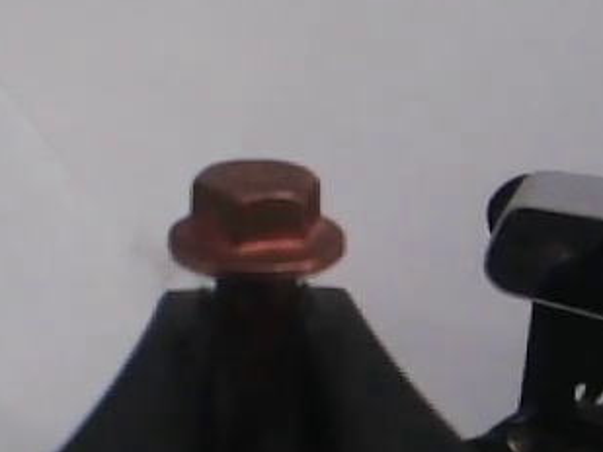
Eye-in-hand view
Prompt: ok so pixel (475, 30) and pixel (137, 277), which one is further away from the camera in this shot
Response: pixel (137, 277)

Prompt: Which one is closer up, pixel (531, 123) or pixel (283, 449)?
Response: pixel (283, 449)

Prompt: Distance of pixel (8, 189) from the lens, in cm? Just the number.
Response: 64.8

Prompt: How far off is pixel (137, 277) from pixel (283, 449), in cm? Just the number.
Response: 62.3

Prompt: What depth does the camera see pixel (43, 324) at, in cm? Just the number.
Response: 60.2

